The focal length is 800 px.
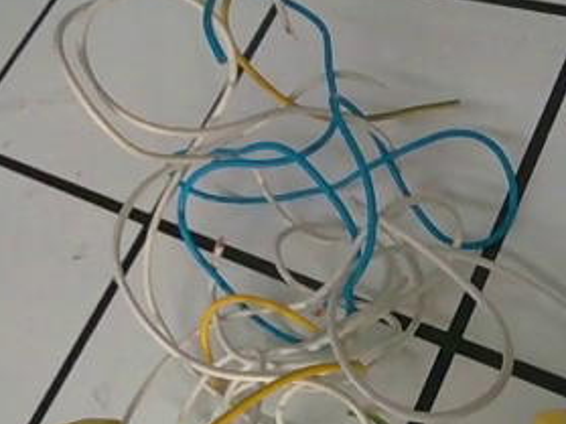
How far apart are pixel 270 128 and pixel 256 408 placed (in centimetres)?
8.4

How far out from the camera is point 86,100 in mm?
278

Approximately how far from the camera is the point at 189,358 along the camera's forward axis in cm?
20.9

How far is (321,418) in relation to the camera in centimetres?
19.9

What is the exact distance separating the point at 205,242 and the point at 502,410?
96 mm

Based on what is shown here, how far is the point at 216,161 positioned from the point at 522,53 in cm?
9.3

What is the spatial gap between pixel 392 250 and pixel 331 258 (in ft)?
0.062

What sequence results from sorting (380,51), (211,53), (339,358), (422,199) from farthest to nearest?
(211,53) → (380,51) → (422,199) → (339,358)

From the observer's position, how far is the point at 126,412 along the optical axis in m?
0.219

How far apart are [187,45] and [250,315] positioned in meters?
0.105

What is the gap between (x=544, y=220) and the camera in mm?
198

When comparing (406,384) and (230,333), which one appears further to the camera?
(230,333)

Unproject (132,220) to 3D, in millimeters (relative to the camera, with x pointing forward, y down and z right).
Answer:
(249, 2, -46)

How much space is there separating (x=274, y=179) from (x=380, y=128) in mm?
34

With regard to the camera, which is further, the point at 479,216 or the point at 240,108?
the point at 240,108

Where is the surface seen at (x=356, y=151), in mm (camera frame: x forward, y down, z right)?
(209, -16, 19)

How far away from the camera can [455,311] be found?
0.646 ft

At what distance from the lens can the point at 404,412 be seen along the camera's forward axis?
0.186 metres

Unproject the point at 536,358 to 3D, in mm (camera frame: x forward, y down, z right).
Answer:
(185, 34, 59)

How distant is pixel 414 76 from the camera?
0.758 ft

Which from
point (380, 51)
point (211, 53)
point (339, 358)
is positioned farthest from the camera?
point (211, 53)

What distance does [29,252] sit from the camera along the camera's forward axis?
259 millimetres

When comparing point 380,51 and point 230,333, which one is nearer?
point 230,333
